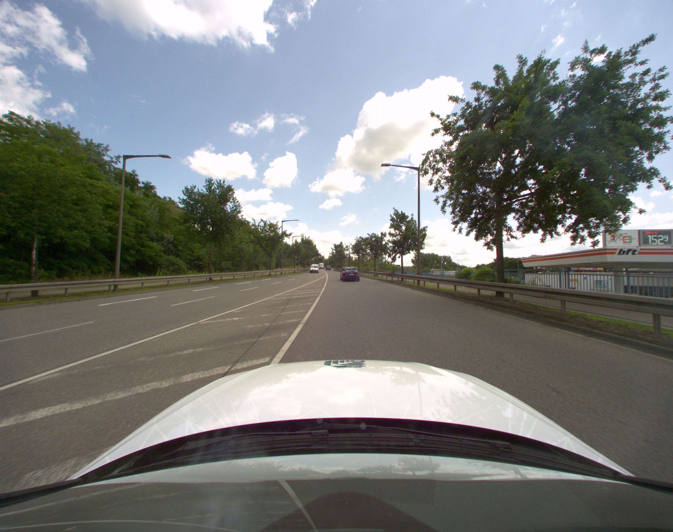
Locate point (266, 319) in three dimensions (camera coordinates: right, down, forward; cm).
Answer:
(-222, 163, 753)

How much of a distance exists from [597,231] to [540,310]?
2.56m

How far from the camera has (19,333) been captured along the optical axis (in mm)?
6266

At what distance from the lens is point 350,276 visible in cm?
2470

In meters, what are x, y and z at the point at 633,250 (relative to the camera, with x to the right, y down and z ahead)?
(17.02, -0.79, 14.64)

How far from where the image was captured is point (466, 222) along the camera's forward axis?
12.6m

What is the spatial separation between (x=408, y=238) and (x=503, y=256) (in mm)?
12433

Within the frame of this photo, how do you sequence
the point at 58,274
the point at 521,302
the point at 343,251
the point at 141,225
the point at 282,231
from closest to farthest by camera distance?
the point at 521,302
the point at 58,274
the point at 141,225
the point at 282,231
the point at 343,251

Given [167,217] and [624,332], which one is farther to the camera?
[167,217]

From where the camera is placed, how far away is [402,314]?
26.3 ft

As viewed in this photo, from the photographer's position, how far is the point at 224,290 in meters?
17.5

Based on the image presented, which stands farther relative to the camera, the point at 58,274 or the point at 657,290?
the point at 58,274

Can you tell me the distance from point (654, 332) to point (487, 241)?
8.47m

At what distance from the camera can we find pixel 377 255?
115 ft

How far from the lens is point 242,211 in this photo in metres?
25.0

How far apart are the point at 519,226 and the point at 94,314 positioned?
56.4 ft

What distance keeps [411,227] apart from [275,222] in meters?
20.9

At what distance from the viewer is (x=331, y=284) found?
2184 cm

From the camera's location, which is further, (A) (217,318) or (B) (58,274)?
(B) (58,274)

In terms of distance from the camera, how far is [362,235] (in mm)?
37227

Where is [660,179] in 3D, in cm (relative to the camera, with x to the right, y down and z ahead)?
(1073, -281, 845)

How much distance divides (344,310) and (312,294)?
5.58m

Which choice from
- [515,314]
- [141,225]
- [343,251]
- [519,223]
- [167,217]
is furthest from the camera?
[343,251]
